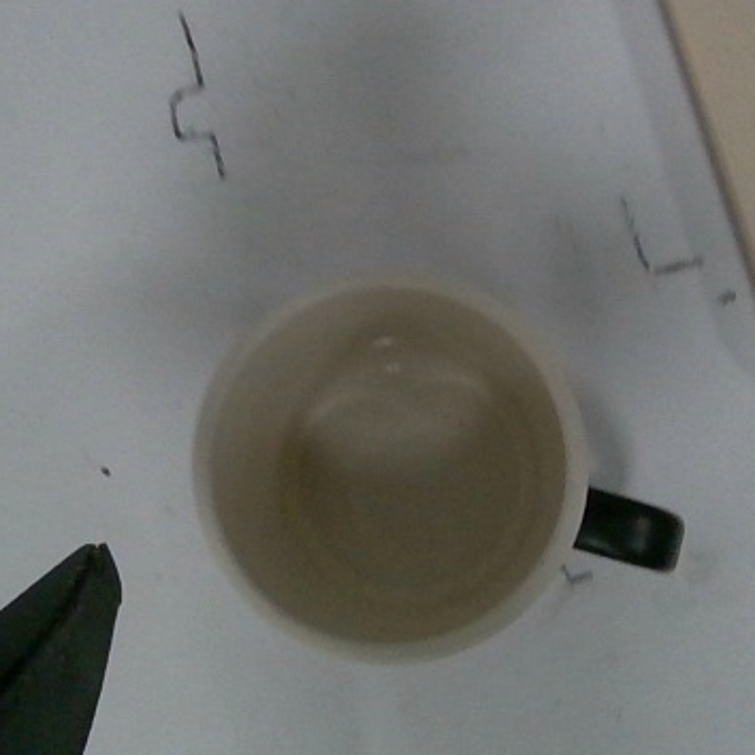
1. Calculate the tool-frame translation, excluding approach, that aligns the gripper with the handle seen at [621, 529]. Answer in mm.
Right by 54 mm and down by 70 mm.
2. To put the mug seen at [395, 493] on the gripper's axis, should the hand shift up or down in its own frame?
Down.
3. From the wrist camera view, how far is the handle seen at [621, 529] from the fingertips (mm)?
Around 123 mm.
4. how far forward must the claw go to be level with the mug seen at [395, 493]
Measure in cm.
Around 14.8 cm.
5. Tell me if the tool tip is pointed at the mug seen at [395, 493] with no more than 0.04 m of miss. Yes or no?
No.
